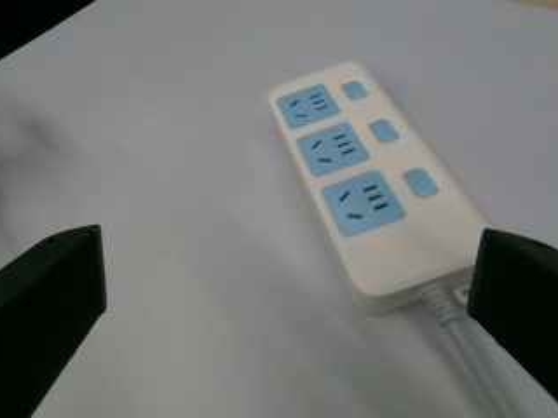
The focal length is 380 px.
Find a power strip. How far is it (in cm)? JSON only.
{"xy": [403, 222], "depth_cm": 18.7}
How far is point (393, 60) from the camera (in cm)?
29.4
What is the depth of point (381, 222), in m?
0.189
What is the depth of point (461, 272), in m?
0.171
